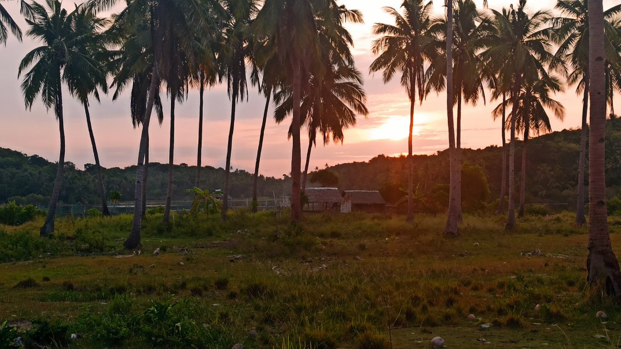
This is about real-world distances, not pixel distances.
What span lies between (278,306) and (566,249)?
12.1 metres

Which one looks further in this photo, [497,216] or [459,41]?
[497,216]

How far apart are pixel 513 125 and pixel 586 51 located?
16.5ft

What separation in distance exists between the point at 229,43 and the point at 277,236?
1702 cm

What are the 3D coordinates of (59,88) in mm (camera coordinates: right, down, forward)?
(-12711, -4362, 25344)

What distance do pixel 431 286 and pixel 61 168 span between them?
22150mm

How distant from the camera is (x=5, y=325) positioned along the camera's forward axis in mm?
5062

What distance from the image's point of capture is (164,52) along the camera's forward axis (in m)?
19.8

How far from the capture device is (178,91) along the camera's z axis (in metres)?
29.5

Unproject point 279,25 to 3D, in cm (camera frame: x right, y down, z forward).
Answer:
(-152, -743, 2492)

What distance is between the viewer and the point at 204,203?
1438 inches

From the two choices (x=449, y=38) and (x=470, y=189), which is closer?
(x=449, y=38)

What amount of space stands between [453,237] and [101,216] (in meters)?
22.4

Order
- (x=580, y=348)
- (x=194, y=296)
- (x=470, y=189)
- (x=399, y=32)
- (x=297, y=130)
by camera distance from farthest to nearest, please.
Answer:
(x=470, y=189), (x=399, y=32), (x=297, y=130), (x=194, y=296), (x=580, y=348)

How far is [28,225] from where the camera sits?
2872cm

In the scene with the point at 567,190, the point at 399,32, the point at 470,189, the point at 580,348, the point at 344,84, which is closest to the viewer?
the point at 580,348

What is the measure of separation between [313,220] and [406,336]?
913 inches

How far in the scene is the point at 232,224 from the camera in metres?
26.8

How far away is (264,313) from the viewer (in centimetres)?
717

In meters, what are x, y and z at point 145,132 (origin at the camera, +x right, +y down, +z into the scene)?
(-6.35, -1.63, 19.28)

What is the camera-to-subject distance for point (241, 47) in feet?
107

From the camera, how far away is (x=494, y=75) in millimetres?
32250

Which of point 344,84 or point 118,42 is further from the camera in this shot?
point 344,84
